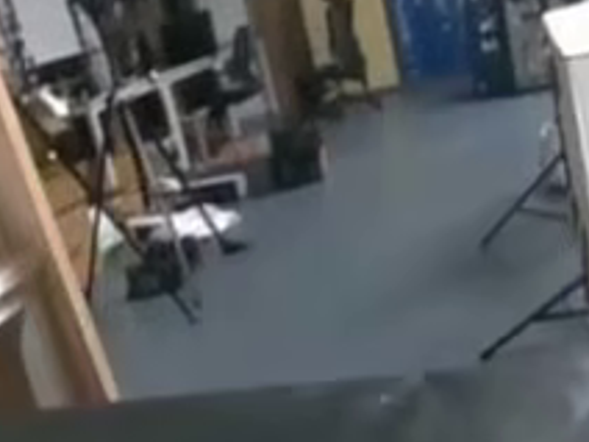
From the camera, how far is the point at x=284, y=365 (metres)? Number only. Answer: 2.867
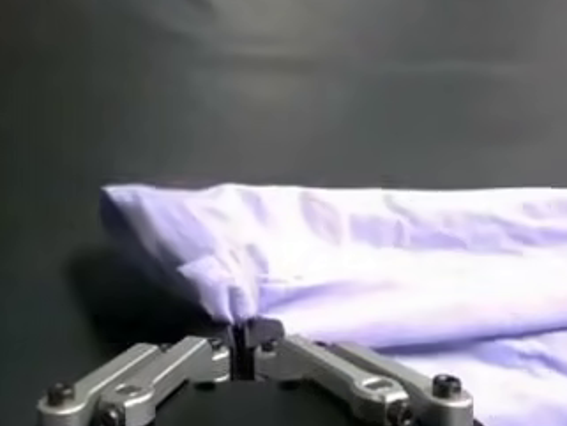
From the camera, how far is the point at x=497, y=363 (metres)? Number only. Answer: 0.276
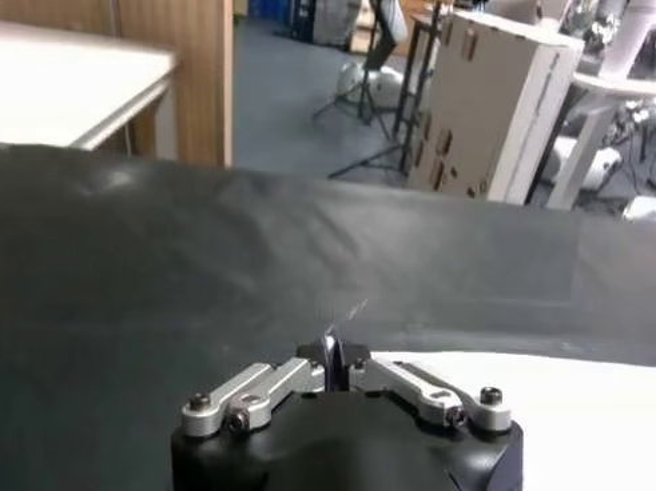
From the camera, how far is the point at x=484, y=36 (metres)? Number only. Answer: 1.268
